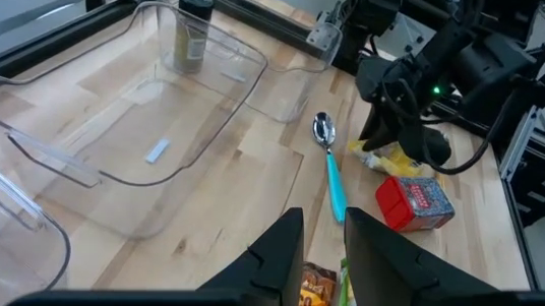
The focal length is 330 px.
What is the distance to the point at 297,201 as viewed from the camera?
412mm

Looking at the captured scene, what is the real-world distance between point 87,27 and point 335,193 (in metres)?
0.429

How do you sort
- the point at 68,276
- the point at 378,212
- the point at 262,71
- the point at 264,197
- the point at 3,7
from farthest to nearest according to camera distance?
the point at 3,7 → the point at 262,71 → the point at 378,212 → the point at 264,197 → the point at 68,276

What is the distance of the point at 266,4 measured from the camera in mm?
743

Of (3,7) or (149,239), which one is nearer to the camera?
(149,239)

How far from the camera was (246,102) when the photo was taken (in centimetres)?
51.4

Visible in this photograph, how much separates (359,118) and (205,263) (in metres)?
0.373

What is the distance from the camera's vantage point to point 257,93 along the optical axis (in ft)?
1.758

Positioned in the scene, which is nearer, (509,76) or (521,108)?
(509,76)

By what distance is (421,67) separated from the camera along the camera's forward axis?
0.384 meters

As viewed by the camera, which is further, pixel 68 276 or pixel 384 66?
pixel 384 66

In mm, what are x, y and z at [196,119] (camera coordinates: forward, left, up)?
(458, 102, 45)

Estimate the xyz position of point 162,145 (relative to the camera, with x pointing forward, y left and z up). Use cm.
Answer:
(41.1, 13.3, 0.8)

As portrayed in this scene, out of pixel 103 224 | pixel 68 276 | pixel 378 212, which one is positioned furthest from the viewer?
pixel 378 212

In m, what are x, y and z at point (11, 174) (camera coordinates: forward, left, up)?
(0.335, 0.252, -0.021)

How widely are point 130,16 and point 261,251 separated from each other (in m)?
0.606

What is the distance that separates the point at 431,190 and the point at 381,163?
7.8 cm

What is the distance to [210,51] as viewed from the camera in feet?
1.890

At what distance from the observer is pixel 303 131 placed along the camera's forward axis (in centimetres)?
50.8

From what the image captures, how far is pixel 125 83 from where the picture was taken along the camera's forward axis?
1.525 feet

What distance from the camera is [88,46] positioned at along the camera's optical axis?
493 mm

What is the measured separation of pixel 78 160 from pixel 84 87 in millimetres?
119

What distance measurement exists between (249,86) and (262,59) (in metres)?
0.092
